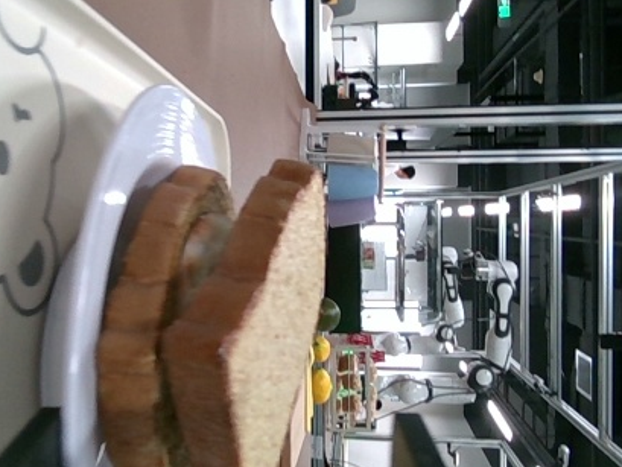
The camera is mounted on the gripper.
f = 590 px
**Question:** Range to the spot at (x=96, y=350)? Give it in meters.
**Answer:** Approximately 0.164 m.

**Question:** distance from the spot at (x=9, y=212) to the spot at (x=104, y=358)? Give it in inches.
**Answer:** Approximately 2.3 in.

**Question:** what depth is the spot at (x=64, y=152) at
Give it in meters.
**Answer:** Approximately 0.216 m.

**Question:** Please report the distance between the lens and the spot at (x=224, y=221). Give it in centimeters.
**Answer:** Approximately 23.9 cm.

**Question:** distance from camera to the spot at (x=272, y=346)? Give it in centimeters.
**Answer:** Approximately 21.3 cm.

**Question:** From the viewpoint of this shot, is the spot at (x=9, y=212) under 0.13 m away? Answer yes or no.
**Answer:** No.

